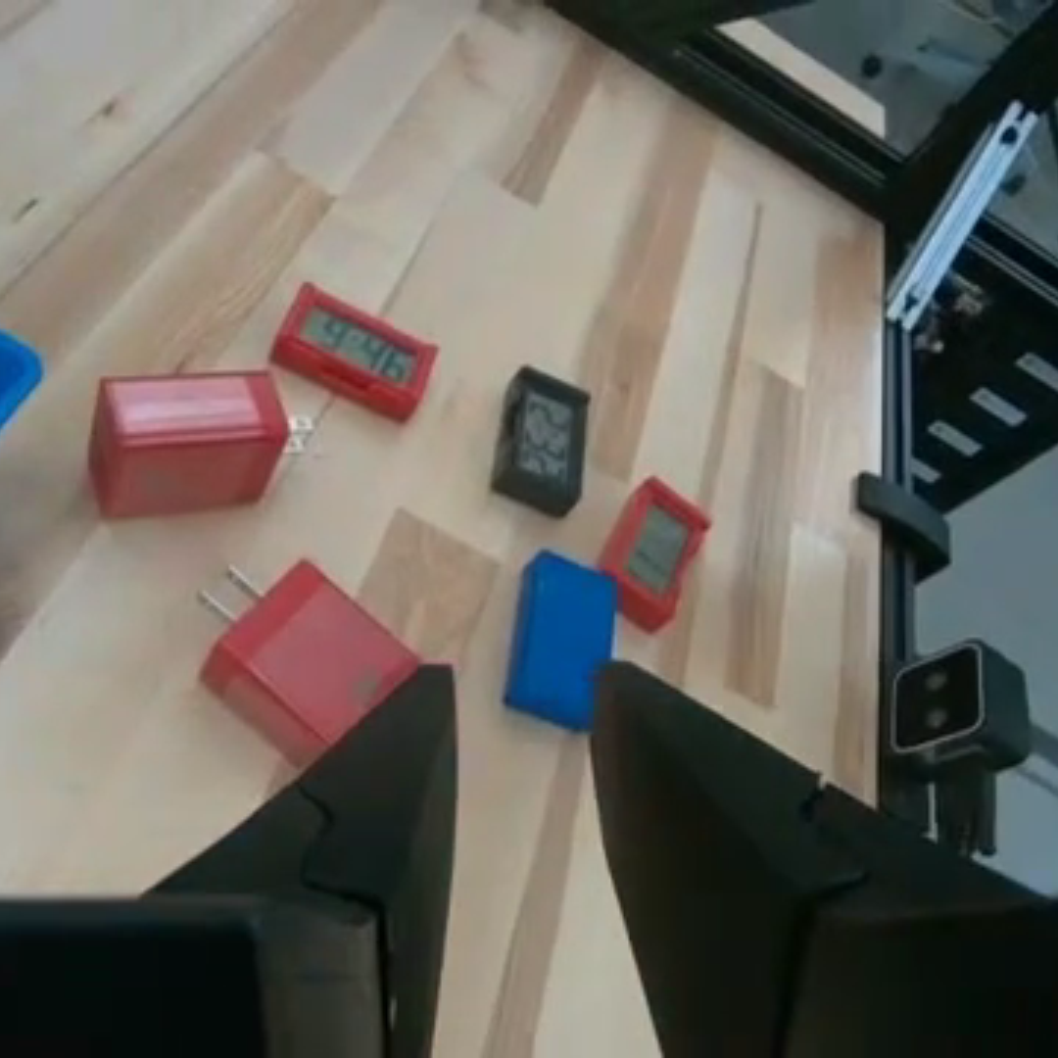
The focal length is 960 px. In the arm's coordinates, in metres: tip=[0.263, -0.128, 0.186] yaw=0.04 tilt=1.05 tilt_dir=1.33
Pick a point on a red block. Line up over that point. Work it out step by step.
Red block: at (189, 436)
Where the gripper would land: (171, 1004)
Gap right in the image ≈ -0.030 m
Gap up in the image ≈ 0.151 m
Image right, in the arm's axes = (cos(yaw), sin(yaw)) = (cos(0.04), sin(0.04)) = (0.999, 0.040)
Image up, in the arm's axes = (-sin(yaw), cos(yaw)) = (-0.040, 0.999)
Move = gap right × image right + gap up × image up = -0.030 × (0.999, 0.040) + 0.151 × (-0.040, 0.999) = (-0.036, 0.150) m
Target = tip + move = (0.263, -0.128) + (-0.036, 0.150) = (0.227, 0.022) m
Distance to move = √((-0.036)² + 0.150²) = 0.154 m
Lined up before the move (within 0.02 m)? 0.154 ≥ 0.02, so no
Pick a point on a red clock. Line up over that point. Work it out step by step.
Red clock: at (339, 348)
Where the gripper would land: (171, 1004)
Gap right in the image ≈ 0.023 m
Gap up in the image ≈ 0.241 m
Image right, in the arm's axes = (cos(yaw), sin(yaw)) = (cos(0.04), sin(0.04)) = (0.999, 0.040)
Image up, in the arm's axes = (-sin(yaw), cos(yaw)) = (-0.040, 0.999)
Move = gap right × image right + gap up × image up = 0.023 × (0.999, 0.040) + 0.241 × (-0.040, 0.999) = (0.013, 0.242) m
Target = tip + move = (0.263, -0.128) + (0.013, 0.242) = (0.276, 0.114) m
Distance to move = √(0.013² + 0.242²) = 0.242 m
Lined up before the move (within 0.02 m)? 0.242 ≥ 0.02, so no
